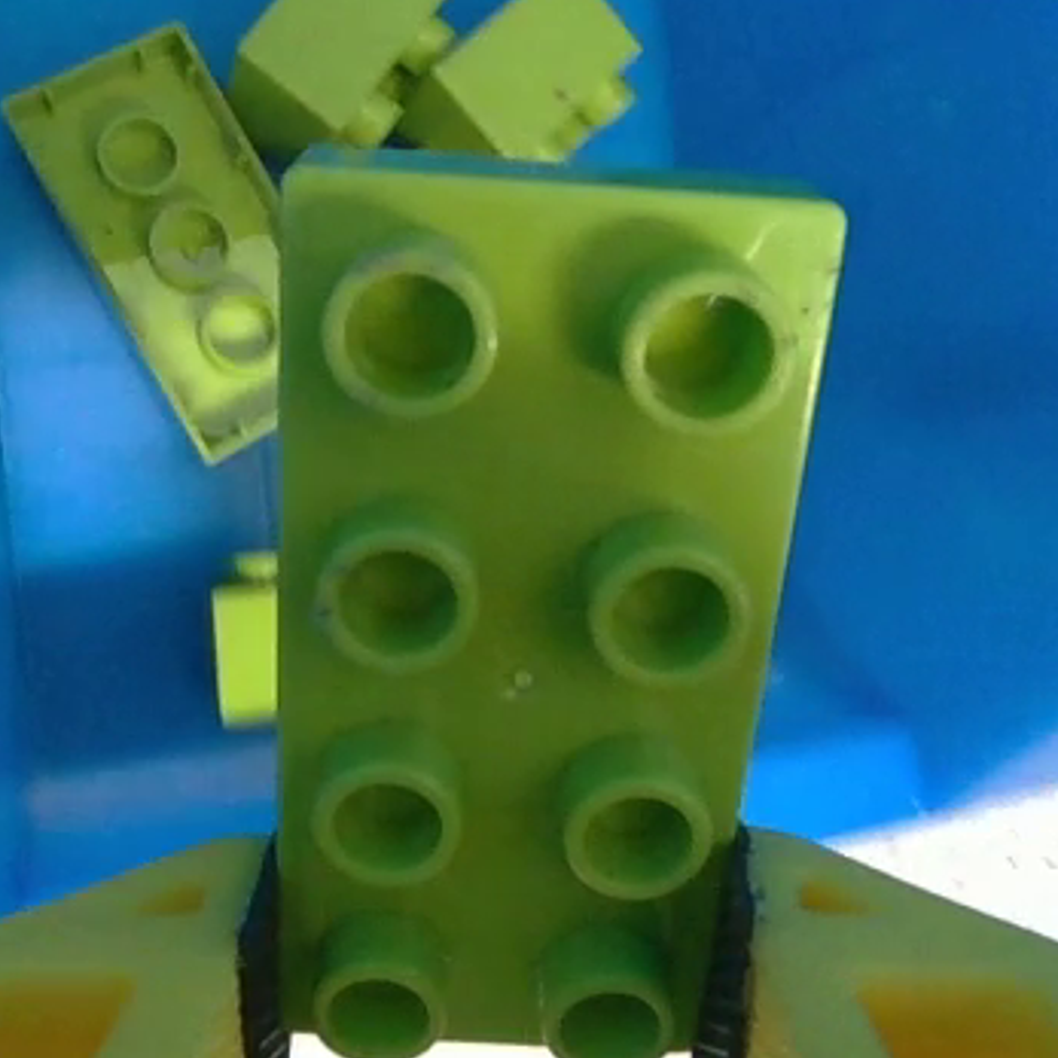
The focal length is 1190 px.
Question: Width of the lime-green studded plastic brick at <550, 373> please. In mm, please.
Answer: I'd say 31 mm.

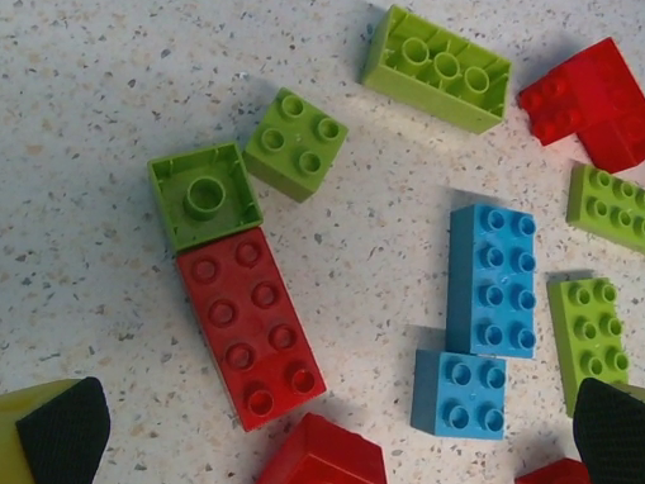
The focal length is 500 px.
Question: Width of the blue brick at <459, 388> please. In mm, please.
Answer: I'd say 36 mm.

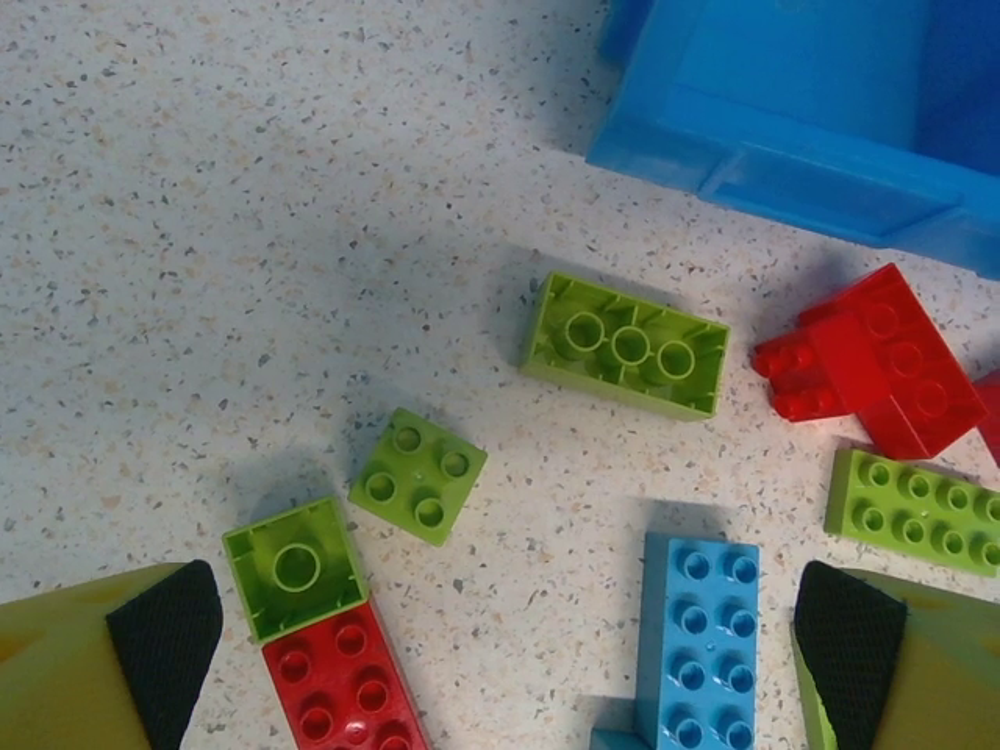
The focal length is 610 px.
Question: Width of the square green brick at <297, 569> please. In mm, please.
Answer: I'd say 32 mm.

